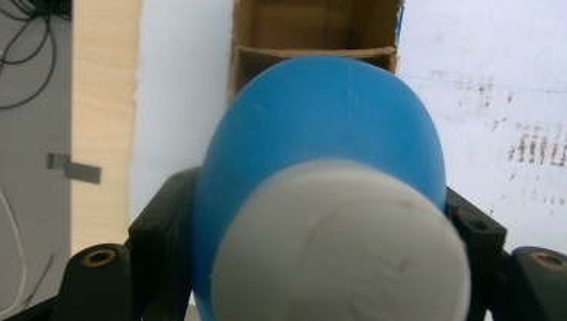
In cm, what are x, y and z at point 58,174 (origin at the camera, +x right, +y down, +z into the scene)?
(-76.5, 4.7, 109.4)

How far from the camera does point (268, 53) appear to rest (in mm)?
207

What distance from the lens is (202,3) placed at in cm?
36.1

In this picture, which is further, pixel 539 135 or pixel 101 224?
pixel 101 224

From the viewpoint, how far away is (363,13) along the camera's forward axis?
30.0 cm

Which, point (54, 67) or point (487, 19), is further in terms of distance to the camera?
point (54, 67)

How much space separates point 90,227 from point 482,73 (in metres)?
0.49

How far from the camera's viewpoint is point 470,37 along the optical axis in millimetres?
362

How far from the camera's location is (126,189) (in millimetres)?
402

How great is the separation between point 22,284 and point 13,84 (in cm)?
70.1

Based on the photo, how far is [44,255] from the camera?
3.676ft

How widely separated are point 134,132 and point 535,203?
1.530 feet

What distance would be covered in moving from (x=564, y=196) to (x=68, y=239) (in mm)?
1302

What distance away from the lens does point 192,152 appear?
1.259ft

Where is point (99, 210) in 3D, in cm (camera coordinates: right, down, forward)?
(-23.1, 6.2, 40.7)

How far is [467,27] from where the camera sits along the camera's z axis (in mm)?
360

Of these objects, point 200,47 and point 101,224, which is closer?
point 200,47
